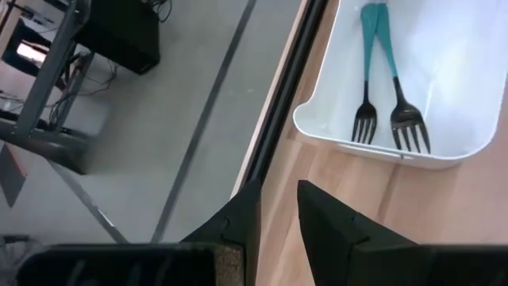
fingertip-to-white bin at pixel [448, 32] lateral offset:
Right: 18 centimetres.
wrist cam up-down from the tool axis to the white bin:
Up: 7 centimetres.
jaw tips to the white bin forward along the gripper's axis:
18 centimetres.
